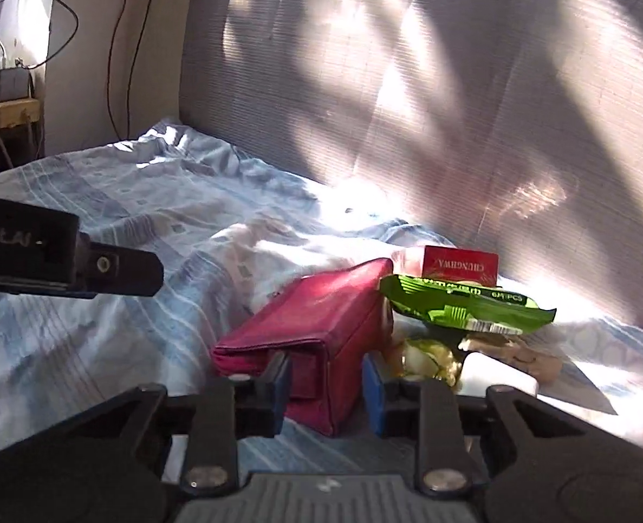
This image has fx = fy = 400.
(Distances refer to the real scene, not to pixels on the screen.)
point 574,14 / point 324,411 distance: 35.7 centimeters
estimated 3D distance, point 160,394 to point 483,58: 35.8 centimeters
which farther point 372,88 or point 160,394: point 372,88
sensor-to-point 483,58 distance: 30.9 centimeters
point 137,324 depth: 20.9 centimeters
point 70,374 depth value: 16.8 centimeters
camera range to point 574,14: 24.5 centimeters
